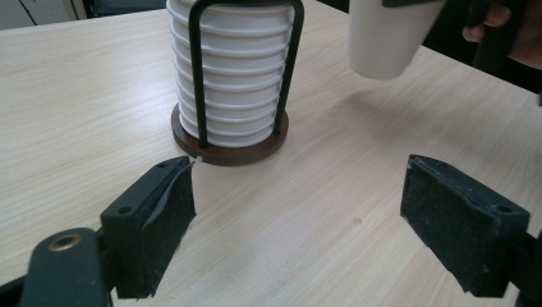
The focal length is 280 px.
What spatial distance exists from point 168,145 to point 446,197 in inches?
8.41

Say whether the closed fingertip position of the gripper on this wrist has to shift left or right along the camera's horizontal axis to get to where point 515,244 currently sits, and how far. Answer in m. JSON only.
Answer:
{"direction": "right", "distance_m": 0.046}

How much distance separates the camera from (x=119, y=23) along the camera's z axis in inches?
15.63

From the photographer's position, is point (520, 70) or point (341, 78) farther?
point (520, 70)

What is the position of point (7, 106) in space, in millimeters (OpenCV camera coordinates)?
(-238, -42, 248)

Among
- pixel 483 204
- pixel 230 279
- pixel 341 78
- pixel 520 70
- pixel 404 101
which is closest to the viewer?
pixel 483 204

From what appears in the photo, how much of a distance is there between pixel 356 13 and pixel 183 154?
193 mm

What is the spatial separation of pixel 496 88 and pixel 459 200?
439 millimetres

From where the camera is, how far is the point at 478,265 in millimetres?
66

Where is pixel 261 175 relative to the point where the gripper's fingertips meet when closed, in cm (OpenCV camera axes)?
(-1.8, 1.1, 11.4)

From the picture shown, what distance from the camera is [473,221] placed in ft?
0.22

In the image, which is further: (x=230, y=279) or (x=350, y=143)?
(x=350, y=143)

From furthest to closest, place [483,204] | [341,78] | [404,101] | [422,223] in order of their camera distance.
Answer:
1. [341,78]
2. [404,101]
3. [422,223]
4. [483,204]

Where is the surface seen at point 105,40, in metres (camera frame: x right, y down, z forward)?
(-0.215, -0.147, 0.357)

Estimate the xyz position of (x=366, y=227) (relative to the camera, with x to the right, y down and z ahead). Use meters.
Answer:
(0.070, 0.054, 0.205)

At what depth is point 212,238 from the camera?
7.25 inches

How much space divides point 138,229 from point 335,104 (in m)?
0.28

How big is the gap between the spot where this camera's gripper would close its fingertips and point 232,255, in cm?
9.3

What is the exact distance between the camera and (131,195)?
7.3 centimetres

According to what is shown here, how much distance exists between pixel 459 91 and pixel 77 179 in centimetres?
44.8

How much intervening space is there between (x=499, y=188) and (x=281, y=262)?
217 mm

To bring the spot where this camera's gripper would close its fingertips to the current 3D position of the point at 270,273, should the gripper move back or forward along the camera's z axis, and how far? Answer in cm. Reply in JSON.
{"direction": "forward", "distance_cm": 5.9}

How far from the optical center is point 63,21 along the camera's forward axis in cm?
126.5

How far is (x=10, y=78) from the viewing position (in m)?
0.28

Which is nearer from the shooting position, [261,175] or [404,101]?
[261,175]

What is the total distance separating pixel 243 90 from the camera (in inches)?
7.46

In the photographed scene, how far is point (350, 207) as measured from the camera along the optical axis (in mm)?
216
